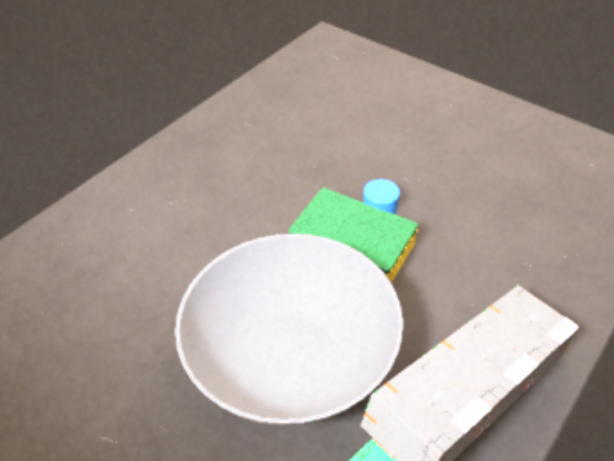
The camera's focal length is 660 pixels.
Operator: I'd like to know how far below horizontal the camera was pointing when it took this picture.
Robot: 47 degrees
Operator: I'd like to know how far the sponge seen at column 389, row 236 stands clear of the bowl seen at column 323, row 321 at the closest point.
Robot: 24 millimeters
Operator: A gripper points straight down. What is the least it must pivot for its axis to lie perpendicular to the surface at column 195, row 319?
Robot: 63 degrees
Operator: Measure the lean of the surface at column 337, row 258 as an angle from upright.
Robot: 24 degrees
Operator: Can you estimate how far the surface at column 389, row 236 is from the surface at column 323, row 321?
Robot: 111 millimeters
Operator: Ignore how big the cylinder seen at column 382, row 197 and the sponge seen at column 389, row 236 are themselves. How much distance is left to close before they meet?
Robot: 12 millimeters
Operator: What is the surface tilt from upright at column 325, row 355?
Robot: 90 degrees
